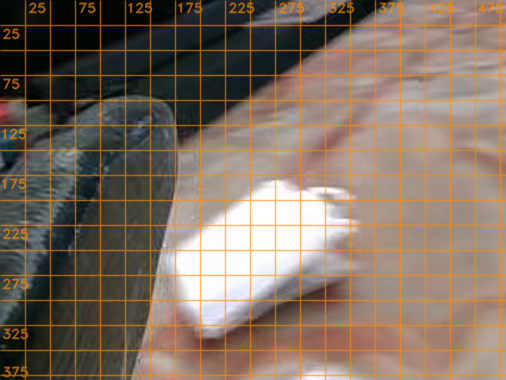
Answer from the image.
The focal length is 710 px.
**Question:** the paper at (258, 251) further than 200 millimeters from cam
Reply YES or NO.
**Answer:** YES

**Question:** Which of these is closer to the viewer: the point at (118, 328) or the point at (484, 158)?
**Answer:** the point at (118, 328)

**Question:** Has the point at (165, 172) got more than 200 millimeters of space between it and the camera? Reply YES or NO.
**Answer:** NO

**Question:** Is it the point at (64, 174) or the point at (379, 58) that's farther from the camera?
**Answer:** the point at (379, 58)

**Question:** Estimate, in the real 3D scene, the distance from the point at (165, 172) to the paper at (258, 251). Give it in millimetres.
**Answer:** 277 millimeters

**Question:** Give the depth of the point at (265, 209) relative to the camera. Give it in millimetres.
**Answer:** 409 millimeters

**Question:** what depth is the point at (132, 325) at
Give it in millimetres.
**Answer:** 84 millimeters

